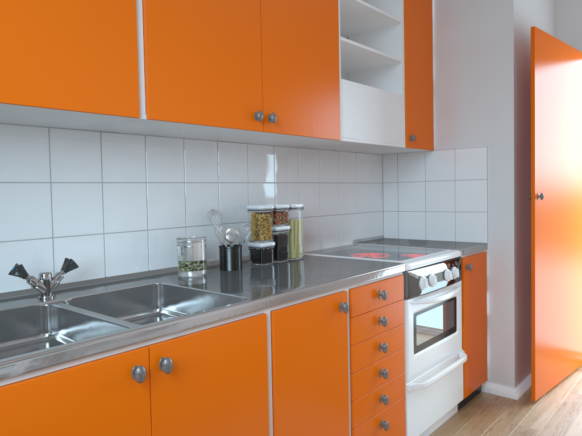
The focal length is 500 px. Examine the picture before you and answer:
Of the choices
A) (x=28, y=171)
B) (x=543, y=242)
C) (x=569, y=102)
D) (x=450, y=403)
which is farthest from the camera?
(x=569, y=102)

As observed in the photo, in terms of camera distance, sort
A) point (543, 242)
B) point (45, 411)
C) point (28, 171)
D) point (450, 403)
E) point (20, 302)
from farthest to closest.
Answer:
point (543, 242), point (450, 403), point (28, 171), point (20, 302), point (45, 411)

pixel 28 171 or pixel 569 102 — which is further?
pixel 569 102

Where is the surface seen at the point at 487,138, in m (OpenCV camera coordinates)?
(1.20, -0.42, 2.85)

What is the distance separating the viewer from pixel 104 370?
3.66ft

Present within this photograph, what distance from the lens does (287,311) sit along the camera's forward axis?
158cm

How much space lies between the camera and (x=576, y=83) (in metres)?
3.13

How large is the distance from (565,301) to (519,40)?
1567 millimetres

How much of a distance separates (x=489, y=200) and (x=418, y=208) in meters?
0.43

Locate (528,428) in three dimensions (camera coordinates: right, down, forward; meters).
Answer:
(1.23, 1.06, 2.46)

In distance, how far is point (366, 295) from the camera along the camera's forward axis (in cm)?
192

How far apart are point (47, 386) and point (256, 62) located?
4.39 ft

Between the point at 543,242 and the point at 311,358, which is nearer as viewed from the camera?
the point at 311,358

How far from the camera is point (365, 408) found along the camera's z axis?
192cm

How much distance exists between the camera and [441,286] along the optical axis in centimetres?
238

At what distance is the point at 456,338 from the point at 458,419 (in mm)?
419

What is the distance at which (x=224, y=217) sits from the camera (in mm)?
2275

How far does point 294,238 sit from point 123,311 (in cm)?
89

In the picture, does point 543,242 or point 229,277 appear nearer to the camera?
point 229,277

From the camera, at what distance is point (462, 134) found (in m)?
2.95

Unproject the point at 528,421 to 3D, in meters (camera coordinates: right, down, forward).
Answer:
(1.27, 1.05, 2.53)

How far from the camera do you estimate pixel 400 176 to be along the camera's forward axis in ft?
10.6

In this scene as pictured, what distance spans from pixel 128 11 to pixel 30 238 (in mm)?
787
